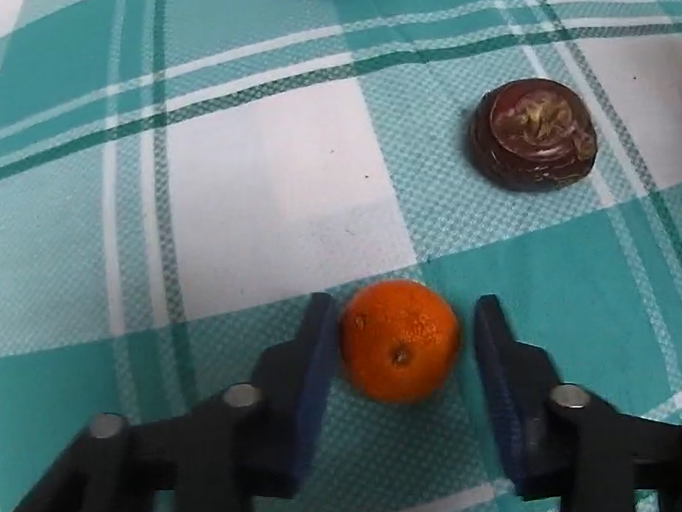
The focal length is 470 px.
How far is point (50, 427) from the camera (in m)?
0.11
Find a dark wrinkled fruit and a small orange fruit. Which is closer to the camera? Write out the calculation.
Dark wrinkled fruit: at (530, 129), depth ~ 14.2 cm
Small orange fruit: at (401, 330), depth ~ 11.0 cm
Compare the depths: 11.0 < 14.2
Closer to the camera: small orange fruit
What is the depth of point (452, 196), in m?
0.15
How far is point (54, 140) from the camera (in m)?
0.15
